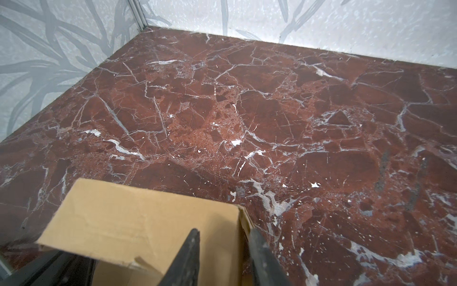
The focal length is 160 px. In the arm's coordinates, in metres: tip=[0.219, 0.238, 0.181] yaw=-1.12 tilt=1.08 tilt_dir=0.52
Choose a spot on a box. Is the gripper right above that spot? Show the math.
Box: at (138, 222)
Where the gripper would land: (224, 239)
Error right in the picture ≈ -0.063 m
Error up in the picture ≈ 0.012 m
Picture right, in the arm's axes = (cos(yaw), sin(yaw)) = (cos(-1.12), sin(-1.12)) = (0.436, -0.900)
Picture up, in the arm's axes = (-sin(yaw), cos(yaw)) = (0.900, 0.436)
Move = error right × picture right + error up × picture up = -0.063 × (0.436, -0.900) + 0.012 × (0.900, 0.436) = (-0.017, 0.062) m
Goal = tip + move = (0.219, 0.238) + (-0.017, 0.062) = (0.202, 0.300) m
Length of the move = √((-0.017)² + 0.062²) = 0.064 m
Lined up (within 0.02 m)? 0.064 ≥ 0.02, so no
